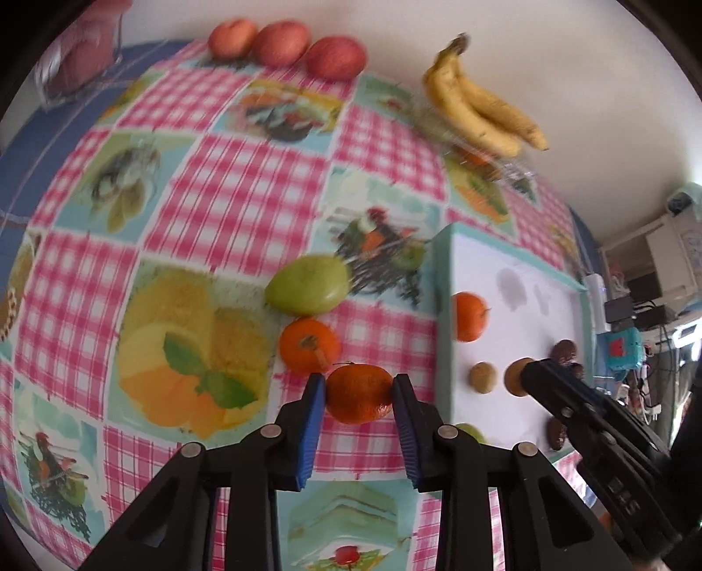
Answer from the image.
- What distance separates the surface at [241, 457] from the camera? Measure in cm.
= 6.3
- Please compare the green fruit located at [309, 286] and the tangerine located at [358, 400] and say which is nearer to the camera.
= tangerine
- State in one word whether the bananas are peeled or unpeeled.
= Unpeeled
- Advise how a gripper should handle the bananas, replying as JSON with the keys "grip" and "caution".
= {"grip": "gentle, near the stem end", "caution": "avoid squeezing, as the flesh bruises easily"}
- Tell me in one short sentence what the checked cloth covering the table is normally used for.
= It is used to protect and decorate a table.
